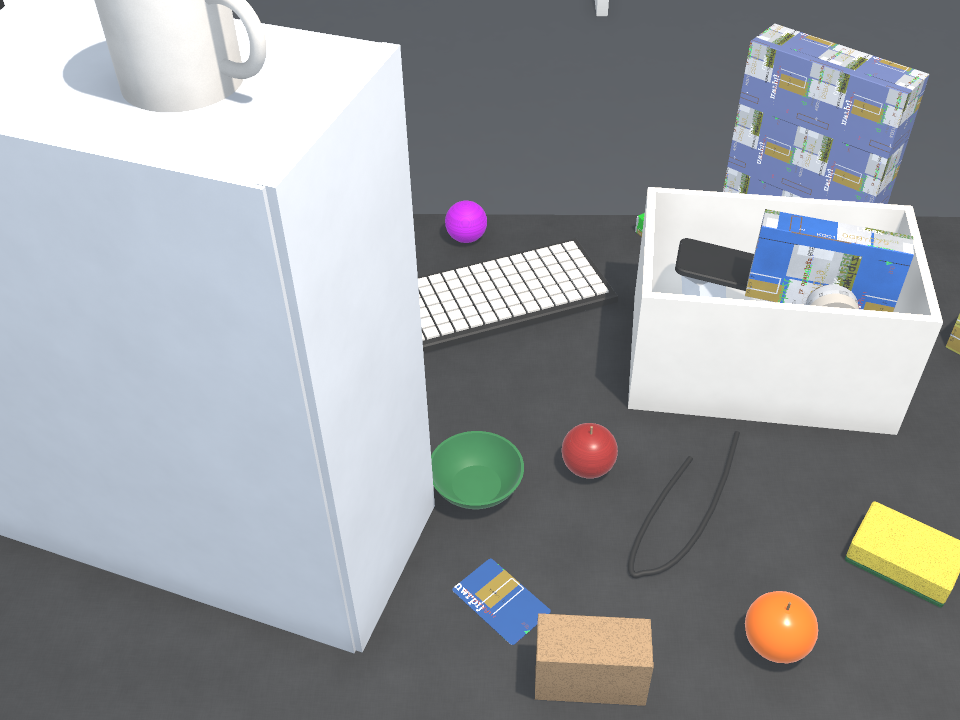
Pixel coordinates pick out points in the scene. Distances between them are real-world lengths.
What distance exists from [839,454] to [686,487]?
0.591 feet

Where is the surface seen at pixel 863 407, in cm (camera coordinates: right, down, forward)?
(42.2, 5.2, 111.5)

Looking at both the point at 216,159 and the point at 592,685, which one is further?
the point at 592,685

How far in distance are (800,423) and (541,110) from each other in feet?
6.035

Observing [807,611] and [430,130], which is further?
[430,130]

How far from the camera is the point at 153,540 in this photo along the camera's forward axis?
3.086 ft

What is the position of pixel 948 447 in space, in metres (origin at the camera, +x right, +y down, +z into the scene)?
(0.519, 0.097, 1.123)

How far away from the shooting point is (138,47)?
61.9 centimetres

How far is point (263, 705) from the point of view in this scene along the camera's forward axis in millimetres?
917

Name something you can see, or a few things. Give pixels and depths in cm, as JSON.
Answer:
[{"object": "card", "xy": [501, 601], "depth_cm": 99.0}, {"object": "box", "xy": [827, 260], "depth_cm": 106.3}]

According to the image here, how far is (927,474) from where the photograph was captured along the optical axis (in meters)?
1.096

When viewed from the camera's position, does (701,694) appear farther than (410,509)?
No

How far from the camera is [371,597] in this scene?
941mm

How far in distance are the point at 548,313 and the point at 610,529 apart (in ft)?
1.069

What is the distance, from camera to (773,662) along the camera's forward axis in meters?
0.940

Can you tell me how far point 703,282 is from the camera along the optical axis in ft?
3.790

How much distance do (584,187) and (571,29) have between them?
84.9 cm

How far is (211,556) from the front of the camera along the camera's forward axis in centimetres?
92.2
